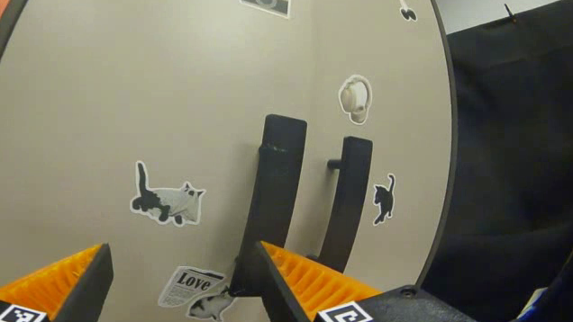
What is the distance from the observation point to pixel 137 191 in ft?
0.600

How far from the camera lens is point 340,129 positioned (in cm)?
27.0

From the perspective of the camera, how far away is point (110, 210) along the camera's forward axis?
0.174 metres

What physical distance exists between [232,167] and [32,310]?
17.5cm

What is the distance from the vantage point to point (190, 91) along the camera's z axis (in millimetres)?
199

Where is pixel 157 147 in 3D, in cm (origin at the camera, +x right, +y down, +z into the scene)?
(-9.1, -0.9, 18.9)

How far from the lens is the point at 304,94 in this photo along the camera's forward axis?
0.817 feet

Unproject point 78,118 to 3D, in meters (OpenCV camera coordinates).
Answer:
(-0.142, -0.031, 0.159)

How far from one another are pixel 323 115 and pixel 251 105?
7.2 cm

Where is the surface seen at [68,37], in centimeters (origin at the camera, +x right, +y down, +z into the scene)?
(-15.8, -10.4, 14.9)

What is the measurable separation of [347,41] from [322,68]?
0.186 ft

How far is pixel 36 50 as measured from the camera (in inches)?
5.40

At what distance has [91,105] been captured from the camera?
16.3 centimetres

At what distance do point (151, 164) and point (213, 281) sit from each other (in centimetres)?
12.2

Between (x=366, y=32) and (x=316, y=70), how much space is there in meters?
0.104

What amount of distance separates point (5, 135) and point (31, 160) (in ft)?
0.102

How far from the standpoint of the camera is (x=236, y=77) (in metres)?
0.217

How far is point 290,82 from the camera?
0.242 m

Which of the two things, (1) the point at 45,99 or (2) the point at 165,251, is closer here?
(1) the point at 45,99

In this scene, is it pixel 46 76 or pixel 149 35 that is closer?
pixel 46 76
